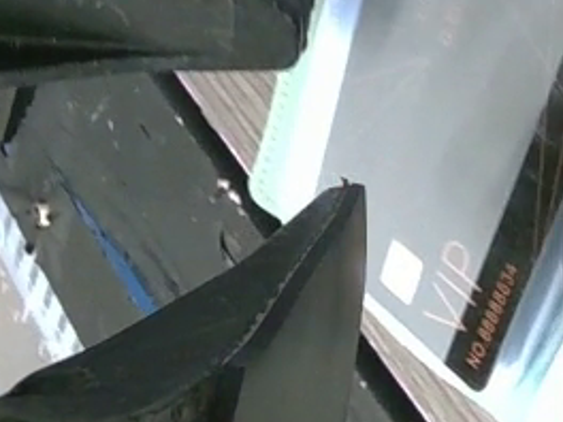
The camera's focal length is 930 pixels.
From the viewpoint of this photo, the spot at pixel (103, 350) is 9 cm away.
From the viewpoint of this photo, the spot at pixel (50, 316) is 34 cm away.
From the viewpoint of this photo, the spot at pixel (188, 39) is 16 cm away.
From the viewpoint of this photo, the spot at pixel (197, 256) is 26 cm away.
